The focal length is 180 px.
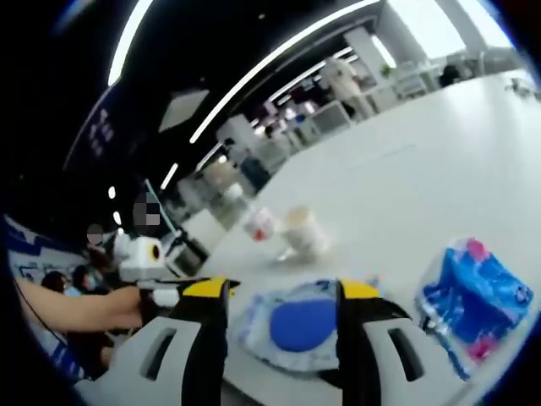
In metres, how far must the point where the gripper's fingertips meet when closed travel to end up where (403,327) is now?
0.090

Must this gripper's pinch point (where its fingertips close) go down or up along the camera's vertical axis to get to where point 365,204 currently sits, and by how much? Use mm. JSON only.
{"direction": "up", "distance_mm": 53}

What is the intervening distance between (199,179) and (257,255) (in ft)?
17.118

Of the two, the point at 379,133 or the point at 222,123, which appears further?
the point at 222,123

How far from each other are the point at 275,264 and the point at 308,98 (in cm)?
334.4

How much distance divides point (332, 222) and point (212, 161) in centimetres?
527.4

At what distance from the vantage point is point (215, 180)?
5.001m

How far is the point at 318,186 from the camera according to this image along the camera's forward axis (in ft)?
1.806

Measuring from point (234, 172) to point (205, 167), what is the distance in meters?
0.939

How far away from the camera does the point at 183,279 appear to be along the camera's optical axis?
0.229 m

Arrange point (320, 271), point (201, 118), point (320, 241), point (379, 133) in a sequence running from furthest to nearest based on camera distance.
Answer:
point (201, 118), point (379, 133), point (320, 241), point (320, 271)

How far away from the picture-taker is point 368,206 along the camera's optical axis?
1.049 feet

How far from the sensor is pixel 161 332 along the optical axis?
4.6 centimetres

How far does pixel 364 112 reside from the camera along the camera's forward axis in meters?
2.250

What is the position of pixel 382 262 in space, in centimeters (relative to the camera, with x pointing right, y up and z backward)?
(13.9, -8.0, -20.5)

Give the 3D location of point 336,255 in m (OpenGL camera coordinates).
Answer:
(0.091, -0.086, -0.275)

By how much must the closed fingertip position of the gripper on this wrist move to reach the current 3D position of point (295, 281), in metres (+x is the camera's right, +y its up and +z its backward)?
(0.015, -0.076, -0.155)

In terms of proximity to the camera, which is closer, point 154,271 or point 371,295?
point 371,295

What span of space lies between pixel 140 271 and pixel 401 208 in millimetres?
405

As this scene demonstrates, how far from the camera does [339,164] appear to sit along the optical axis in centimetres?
58.8

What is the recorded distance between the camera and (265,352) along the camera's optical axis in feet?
0.609

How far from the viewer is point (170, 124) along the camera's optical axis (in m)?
2.829

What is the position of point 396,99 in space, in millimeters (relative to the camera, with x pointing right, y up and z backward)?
(1868, 1671, -2084)

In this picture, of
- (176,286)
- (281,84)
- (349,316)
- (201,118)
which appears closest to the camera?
(349,316)

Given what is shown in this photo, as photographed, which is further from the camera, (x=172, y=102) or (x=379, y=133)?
(x=172, y=102)

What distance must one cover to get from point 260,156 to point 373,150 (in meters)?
2.618

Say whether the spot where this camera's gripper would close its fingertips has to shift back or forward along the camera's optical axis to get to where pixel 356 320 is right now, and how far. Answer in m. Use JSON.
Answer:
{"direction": "back", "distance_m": 0.066}
